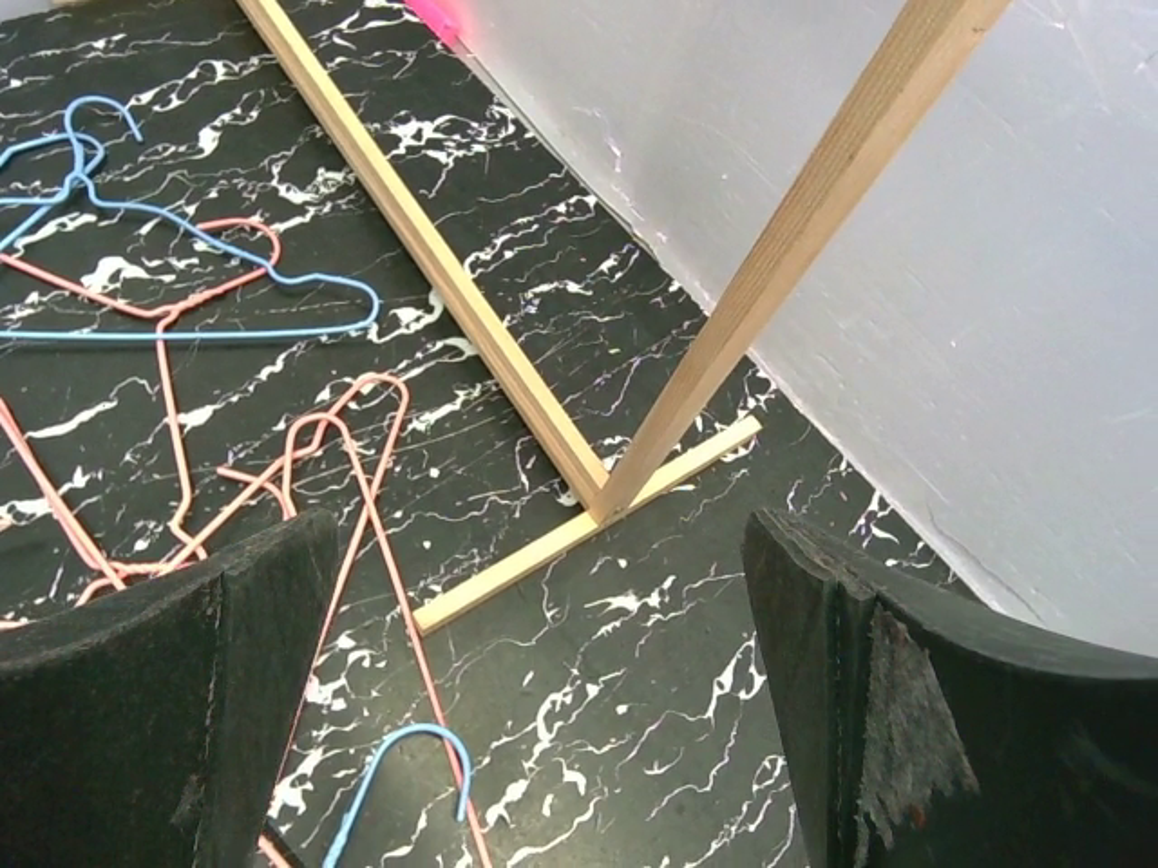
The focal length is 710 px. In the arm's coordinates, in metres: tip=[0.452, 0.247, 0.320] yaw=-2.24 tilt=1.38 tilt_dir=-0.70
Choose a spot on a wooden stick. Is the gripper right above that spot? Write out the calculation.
Wooden stick: pixel (930, 40)
Spot straight below the gripper: (453, 714)
Error right in the picture ~ 0.075 m
Error up in the picture ~ 0.097 m
Picture right, in the arm's axes = (cos(yaw), sin(yaw)) = (cos(-2.24), sin(-2.24)) = (-0.620, -0.784)
Picture up, in the arm's axes = (-sin(yaw), cos(yaw)) = (0.784, -0.620)
Move = error right * picture right + error up * picture up = 0.075 * (-0.620, -0.784) + 0.097 * (0.784, -0.620) = (0.030, -0.119) m
Goal = tip + move = (0.452, 0.247) + (0.030, -0.119) = (0.482, 0.128) m
Length of the move = sqrt(0.030**2 + (-0.119)**2) = 0.123 m
Lined up (within 0.02 m)? 0.123 >= 0.02, so no
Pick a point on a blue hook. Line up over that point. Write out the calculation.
Blue hook: pixel (395, 736)
Spot straight below the gripper: (453, 714)
Error right in the picture ~ -0.031 m
Error up in the picture ~ -0.013 m
Picture right, in the arm's axes = (cos(yaw), sin(yaw)) = (cos(-2.24), sin(-2.24)) = (-0.620, -0.784)
Picture up, in the arm's axes = (-sin(yaw), cos(yaw)) = (0.784, -0.620)
Move = error right * picture right + error up * picture up = -0.031 * (-0.620, -0.784) + (-0.013) * (0.784, -0.620) = (0.009, 0.032) m
Goal = tip + move = (0.452, 0.247) + (0.009, 0.032) = (0.461, 0.279) m
Length of the move = sqrt(0.009**2 + 0.032**2) = 0.033 m
Lined up before the move (within 0.02 m)? 0.033 >= 0.02, so no
